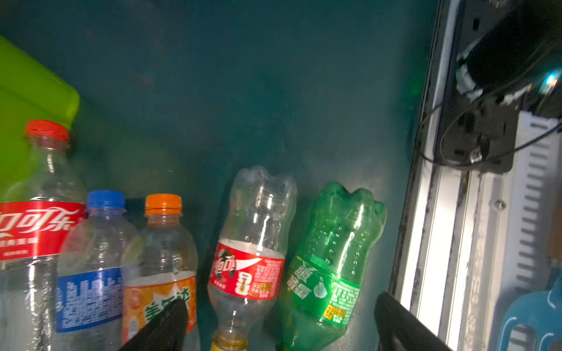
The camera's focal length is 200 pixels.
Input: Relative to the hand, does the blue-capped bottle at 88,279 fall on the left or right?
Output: Left
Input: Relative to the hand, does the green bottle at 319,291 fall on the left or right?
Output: Right
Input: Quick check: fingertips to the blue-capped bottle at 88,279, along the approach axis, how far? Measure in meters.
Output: 0.052 m
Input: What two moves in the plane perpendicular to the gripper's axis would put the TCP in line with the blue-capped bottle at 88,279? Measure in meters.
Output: 0.152 m to the left and 0.044 m down
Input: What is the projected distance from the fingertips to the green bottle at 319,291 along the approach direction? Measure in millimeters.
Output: 34 mm
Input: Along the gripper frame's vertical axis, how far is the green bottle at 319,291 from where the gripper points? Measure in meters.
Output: 0.037 m down
